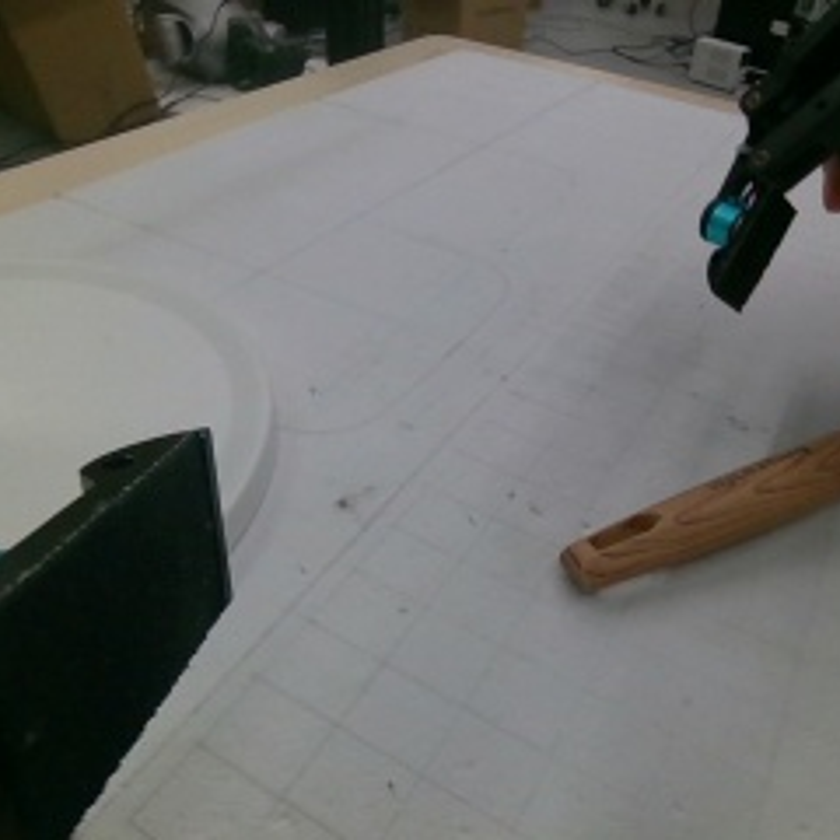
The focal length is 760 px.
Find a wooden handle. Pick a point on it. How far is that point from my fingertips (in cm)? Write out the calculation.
Where the fingertips would meet: pixel (576, 470), depth ≈ 11.4 cm
Wooden handle: pixel (782, 488), depth ≈ 22.9 cm
Forward = object depth − fingertip depth = 22.9 − 11.4 = 11.5 cm
Right of the fingertips ≈ 7.2 cm
Down from the fingertips ≈ 1.3 cm
Total distance = √(forward² + right² + down²) = √(11.5² + 7.2² + 1.3²) = 13.6 cm
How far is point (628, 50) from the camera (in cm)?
304.6
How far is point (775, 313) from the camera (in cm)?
35.4
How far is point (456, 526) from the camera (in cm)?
23.1
